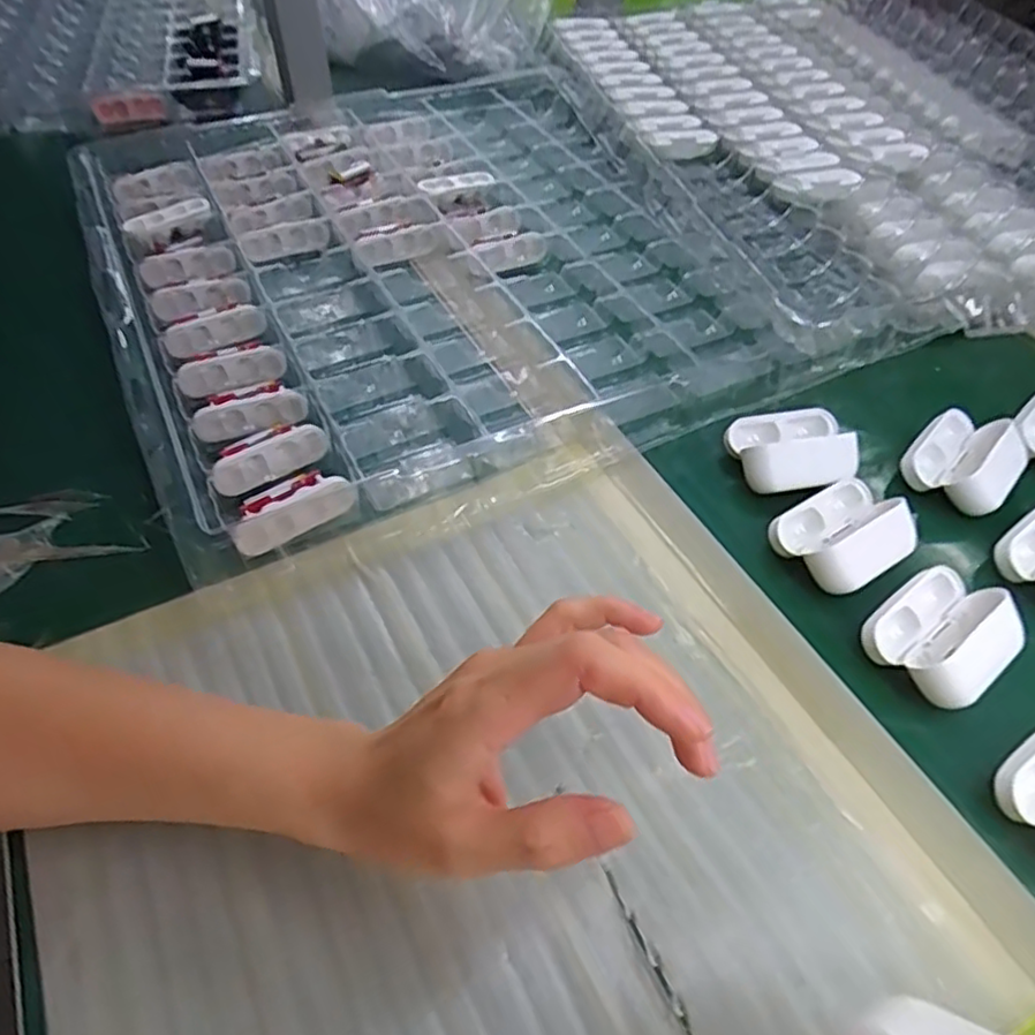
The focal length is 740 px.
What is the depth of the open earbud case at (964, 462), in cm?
41.5
